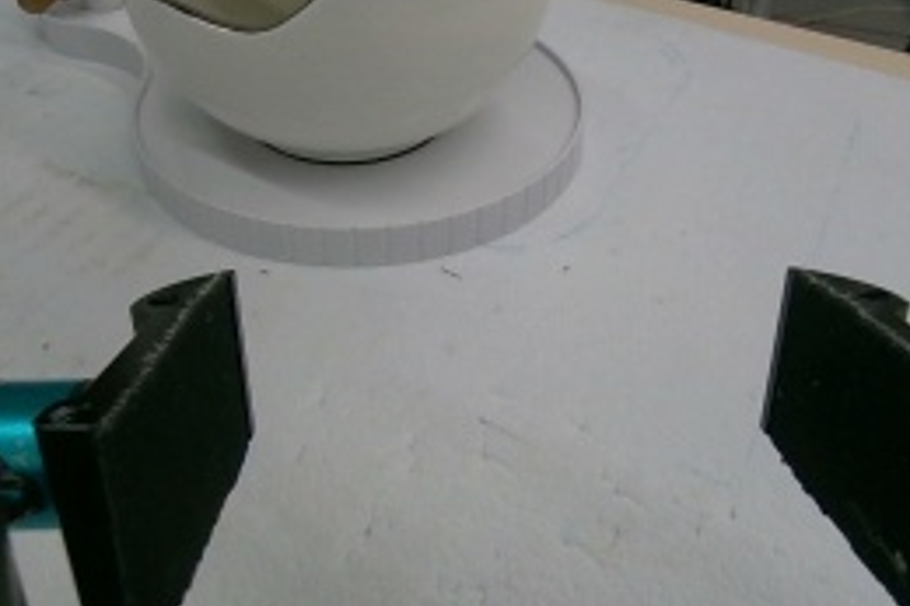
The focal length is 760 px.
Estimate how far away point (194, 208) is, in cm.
24.6
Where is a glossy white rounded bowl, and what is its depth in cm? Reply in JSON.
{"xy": [341, 85], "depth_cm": 20.8}
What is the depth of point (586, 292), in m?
0.24
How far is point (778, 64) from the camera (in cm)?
34.1
